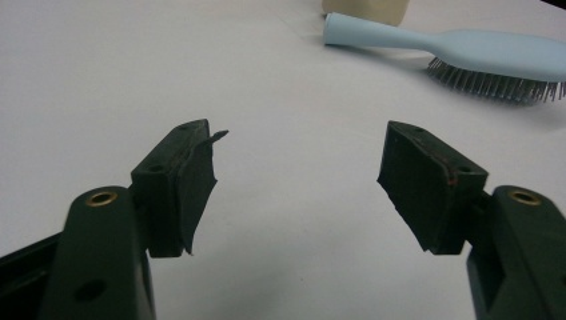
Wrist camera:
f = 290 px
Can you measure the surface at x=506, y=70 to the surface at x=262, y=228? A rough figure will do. About 24 centimeters.
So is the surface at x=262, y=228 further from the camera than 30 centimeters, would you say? No.
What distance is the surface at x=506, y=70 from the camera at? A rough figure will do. About 24 centimeters.
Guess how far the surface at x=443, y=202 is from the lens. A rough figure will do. About 8 centimeters.
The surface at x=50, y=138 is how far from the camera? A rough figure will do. About 18 centimeters.
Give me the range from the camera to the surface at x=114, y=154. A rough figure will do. About 17 centimeters.
